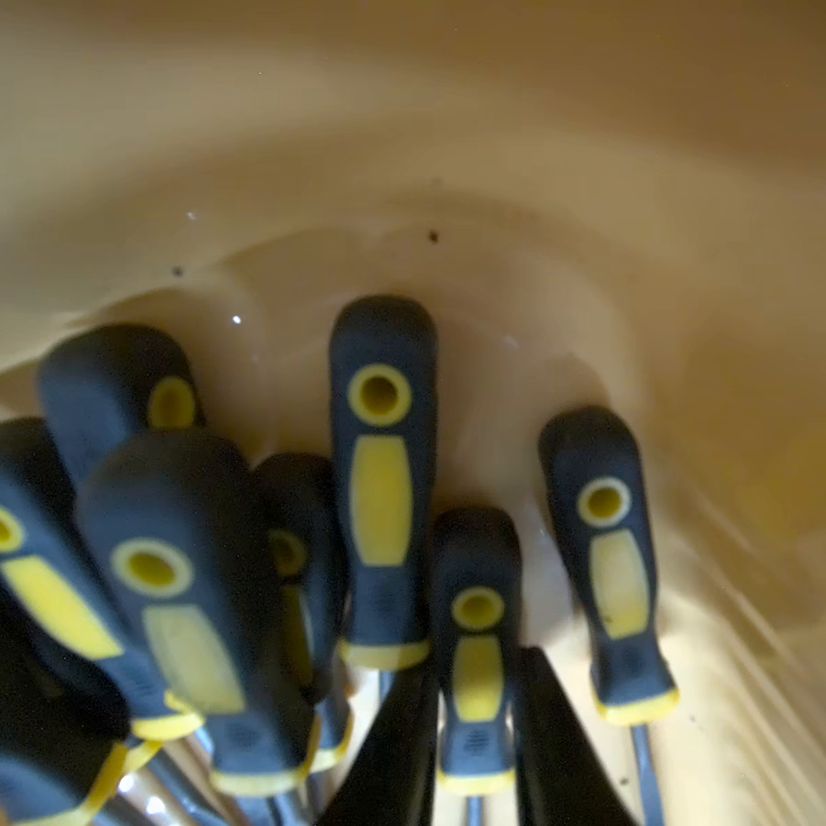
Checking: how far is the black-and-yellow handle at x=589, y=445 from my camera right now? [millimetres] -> Approximately 71 millimetres.
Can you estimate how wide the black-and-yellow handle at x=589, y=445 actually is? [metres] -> Approximately 0.015 metres.
